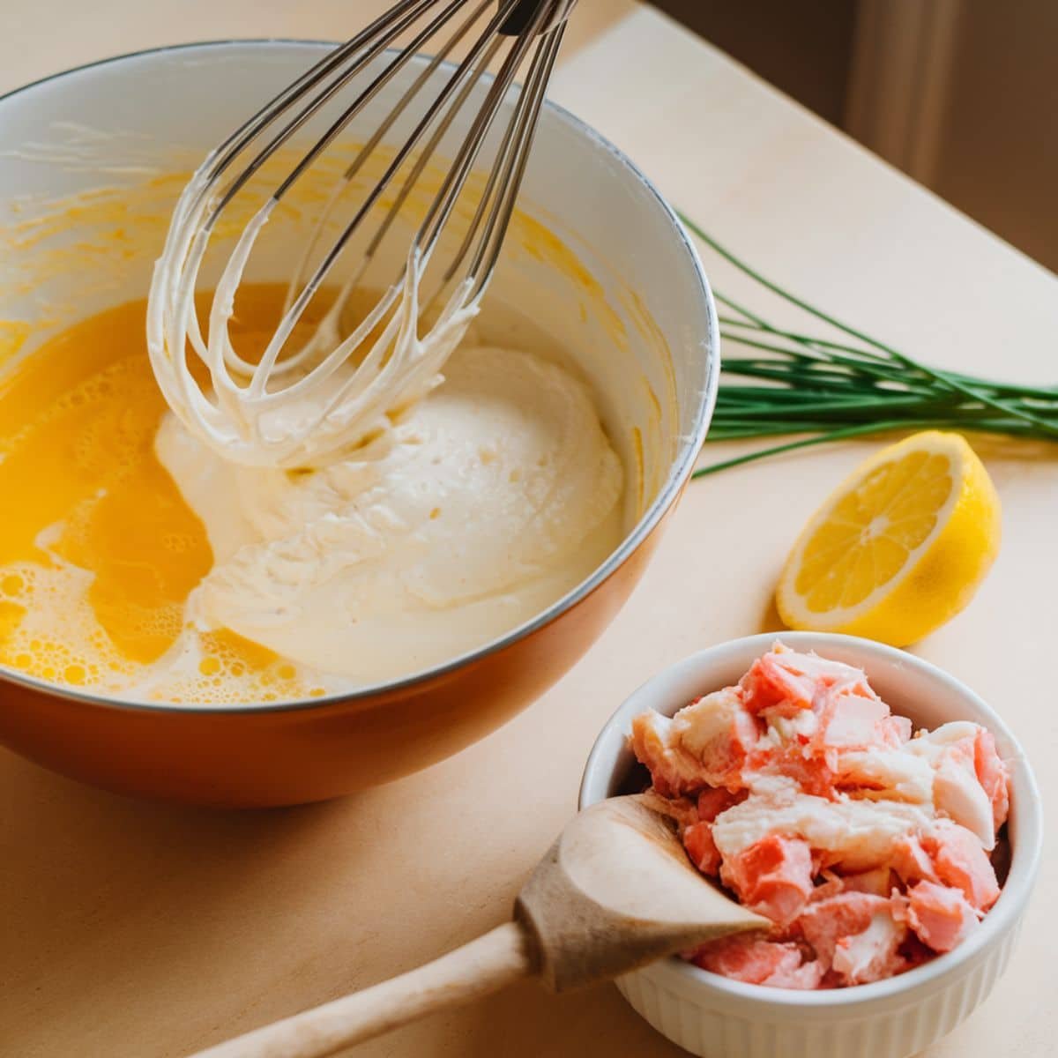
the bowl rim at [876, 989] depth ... 0.36m
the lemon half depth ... 0.46m
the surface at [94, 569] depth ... 0.48m
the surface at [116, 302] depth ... 0.53m
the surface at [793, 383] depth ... 0.53m
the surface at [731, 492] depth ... 0.51m
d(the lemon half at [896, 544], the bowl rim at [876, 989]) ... 0.12m
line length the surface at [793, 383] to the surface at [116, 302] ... 0.18m
